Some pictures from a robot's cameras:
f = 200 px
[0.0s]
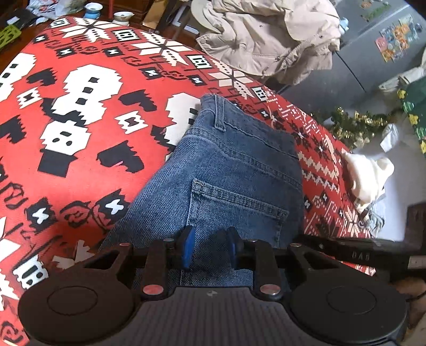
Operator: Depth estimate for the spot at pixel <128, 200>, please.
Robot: approximately 15.2 cm
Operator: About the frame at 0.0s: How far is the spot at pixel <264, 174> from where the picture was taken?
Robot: approximately 21.2 cm
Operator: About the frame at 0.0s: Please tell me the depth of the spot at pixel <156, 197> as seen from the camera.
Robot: approximately 15.0 cm
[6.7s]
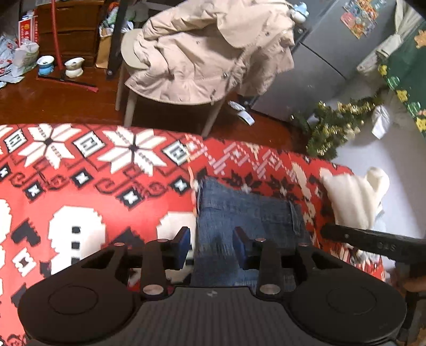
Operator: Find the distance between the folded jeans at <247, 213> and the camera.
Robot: approximately 26.3 cm
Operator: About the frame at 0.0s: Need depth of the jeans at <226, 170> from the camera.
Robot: approximately 18.8 cm
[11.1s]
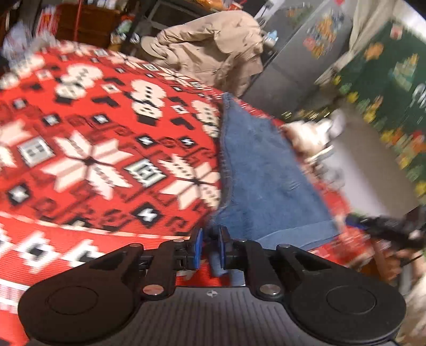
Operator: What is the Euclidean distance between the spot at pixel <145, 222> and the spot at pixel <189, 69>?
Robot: approximately 77.0 cm
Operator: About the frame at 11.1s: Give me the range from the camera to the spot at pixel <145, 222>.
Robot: approximately 18.3 cm
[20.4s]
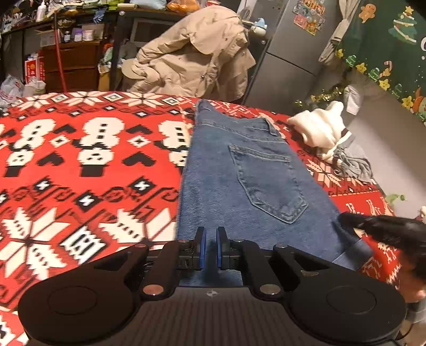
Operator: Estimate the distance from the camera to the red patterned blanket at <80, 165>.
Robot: approximately 22.0 cm
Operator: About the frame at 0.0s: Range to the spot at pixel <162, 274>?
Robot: approximately 6.9 cm
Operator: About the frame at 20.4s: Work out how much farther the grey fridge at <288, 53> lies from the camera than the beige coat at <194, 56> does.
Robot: approximately 42.4 cm
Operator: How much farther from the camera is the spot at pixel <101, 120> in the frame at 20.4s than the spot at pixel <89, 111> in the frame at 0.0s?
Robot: 14.0 cm
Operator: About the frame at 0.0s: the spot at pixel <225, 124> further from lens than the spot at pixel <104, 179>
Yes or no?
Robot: yes
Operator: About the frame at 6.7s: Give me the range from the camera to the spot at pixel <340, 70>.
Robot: approximately 94.9 cm
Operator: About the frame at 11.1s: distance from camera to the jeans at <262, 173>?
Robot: approximately 33.7 cm
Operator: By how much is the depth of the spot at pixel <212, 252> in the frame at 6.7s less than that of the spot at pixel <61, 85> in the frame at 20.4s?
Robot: 77.8 cm
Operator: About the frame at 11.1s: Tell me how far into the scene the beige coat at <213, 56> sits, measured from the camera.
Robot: approximately 74.3 cm
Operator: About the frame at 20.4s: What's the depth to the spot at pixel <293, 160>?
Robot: approximately 34.0 cm
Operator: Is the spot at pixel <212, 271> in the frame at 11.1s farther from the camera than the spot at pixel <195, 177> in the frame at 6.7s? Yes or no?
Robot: no
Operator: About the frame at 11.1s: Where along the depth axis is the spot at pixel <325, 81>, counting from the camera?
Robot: approximately 118.1 cm
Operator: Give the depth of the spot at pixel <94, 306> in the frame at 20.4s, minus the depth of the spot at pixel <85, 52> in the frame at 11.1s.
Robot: -25.6 cm
